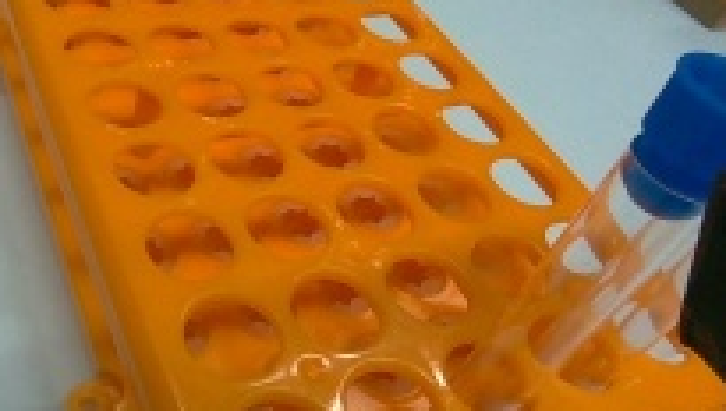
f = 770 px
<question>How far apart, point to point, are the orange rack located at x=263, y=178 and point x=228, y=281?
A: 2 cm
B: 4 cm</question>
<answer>B: 4 cm</answer>
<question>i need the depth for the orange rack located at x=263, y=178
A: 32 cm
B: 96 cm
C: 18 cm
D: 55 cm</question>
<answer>C: 18 cm</answer>
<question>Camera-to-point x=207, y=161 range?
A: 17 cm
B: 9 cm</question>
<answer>A: 17 cm</answer>
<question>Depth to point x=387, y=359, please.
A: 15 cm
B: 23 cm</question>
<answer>A: 15 cm</answer>
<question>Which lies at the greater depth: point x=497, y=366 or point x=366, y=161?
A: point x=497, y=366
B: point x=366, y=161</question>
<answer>B: point x=366, y=161</answer>
